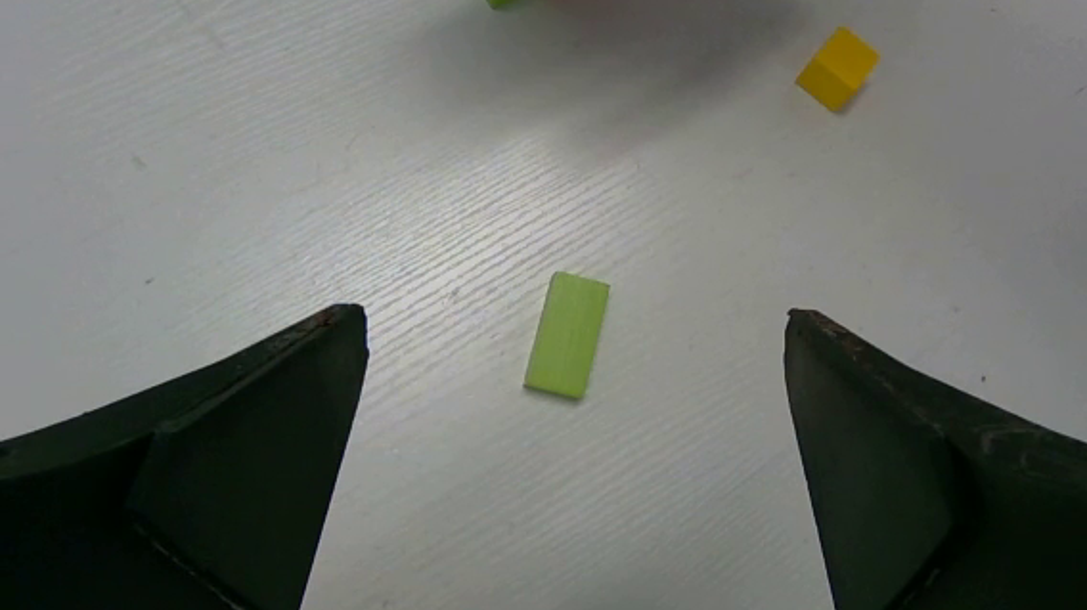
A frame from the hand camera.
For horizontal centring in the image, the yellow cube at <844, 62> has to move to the left.
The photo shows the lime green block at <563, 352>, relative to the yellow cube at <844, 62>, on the left.
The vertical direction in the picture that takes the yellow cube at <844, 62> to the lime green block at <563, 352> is down.
